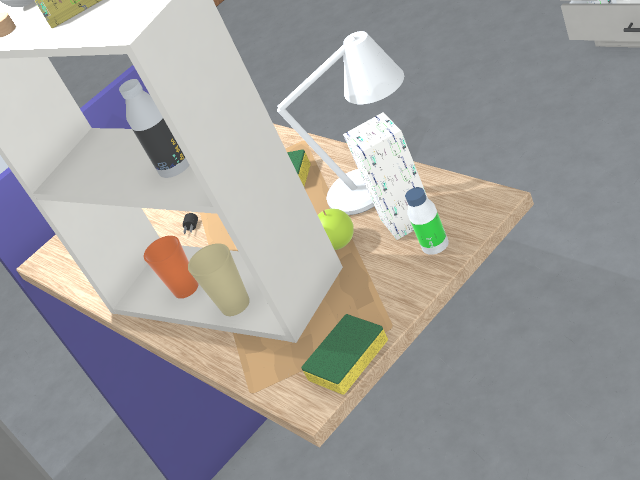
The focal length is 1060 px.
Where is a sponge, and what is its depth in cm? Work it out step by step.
Position in the image: (344, 353)
Opposite edges: (319, 384), (369, 322)
Size in pixels = sqrt((369 - 319)**2 + (384 - 322)**2) = 80 px
Real size ~ 11.8 cm
Distance from the camera = focal length * real size / size in pixels = 1060 * 11.8 / 80 = 156.3 cm
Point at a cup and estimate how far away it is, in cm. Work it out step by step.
Position in the image: (220, 278)
Opposite edges: (203, 248), (236, 314)
Size in pixels = sqrt((236 - 203)**2 + (314 - 248)**2) = 74 px
Real size ~ 11.8 cm
Distance from the camera = focal length * real size / size in pixels = 1060 * 11.8 / 74 = 169.0 cm
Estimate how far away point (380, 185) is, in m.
1.647
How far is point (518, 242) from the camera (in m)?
2.796
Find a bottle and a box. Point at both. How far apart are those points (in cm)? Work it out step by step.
Bottle: pixel (426, 222), depth ~ 161.6 cm
Box: pixel (385, 170), depth ~ 163.6 cm
Difference in the image plane ~ 10.1 cm
Depth difference = 163.6 - 161.6 = 2.0 cm
Straight-line distance = sqrt(difference in the image plane**2 + depth difference**2) = sqrt(10.1**2 + 2.0**2) = 10.3 cm
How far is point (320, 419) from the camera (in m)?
1.490
